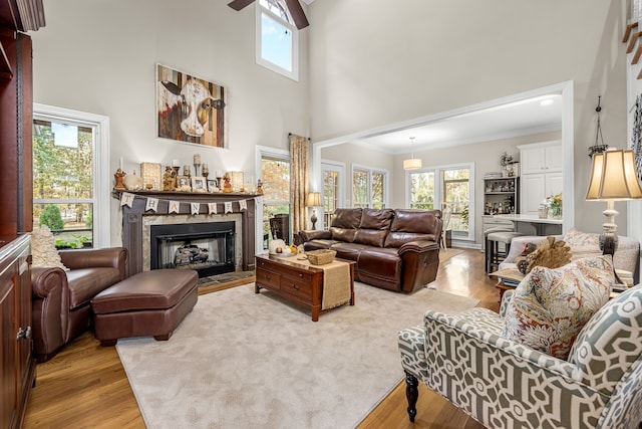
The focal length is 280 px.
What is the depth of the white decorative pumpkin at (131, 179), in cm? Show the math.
Edge pixels: (122, 180), (142, 180)
True span ≈ 24.0 cm
Apparent span = 142 - 122 = 20 px
Depth = focal length × true span / apparent span = 280 × 24.0 / 20 = 336.0 cm
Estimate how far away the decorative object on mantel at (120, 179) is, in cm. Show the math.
Edge pixels: (120, 168), (119, 190)
True span ≈ 26.1 cm
Apparent span = √((120 - 119)² + (190 - 168)²) = 22 px
Depth = focal length × true span / apparent span = 280 × 26.1 / 22 = 332.2 cm
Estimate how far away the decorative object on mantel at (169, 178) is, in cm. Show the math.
Edge pixels: (169, 165), (169, 190)
True span ≈ 34.1 cm
Apparent span = 190 - 165 = 25 px
Depth = focal length × true span / apparent span = 280 × 34.1 / 25 = 381.9 cm
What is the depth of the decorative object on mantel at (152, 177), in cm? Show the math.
Edge pixels: (151, 162), (151, 189)
True span ≈ 36.0 cm
Apparent span = 189 - 162 = 27 px
Depth = focal length × true span / apparent span = 280 × 36.0 / 27 = 373.3 cm
